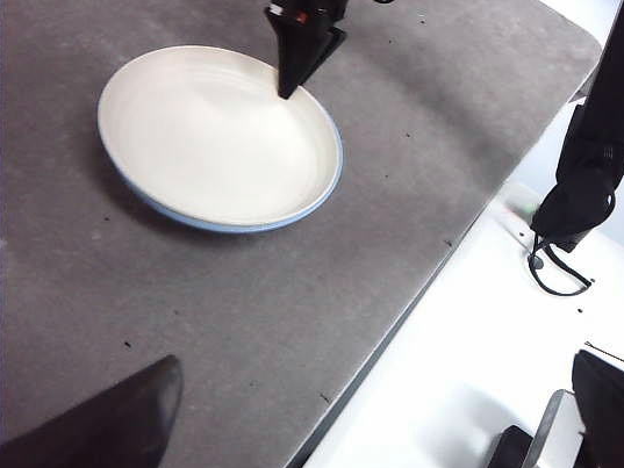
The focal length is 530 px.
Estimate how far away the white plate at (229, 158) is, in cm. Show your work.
Physical size: about 22.1 cm
Edge pixels: (107, 85), (327, 195)
Size in pixels = sqrt((327 - 107)^2 + (195 - 85)^2) = 246 px
Depth = focal length * physical size / size in pixels = 530 * 22.1 / 246 = 47.6 cm
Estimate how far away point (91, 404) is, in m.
0.097
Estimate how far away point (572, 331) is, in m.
0.545
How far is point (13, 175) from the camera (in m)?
0.462
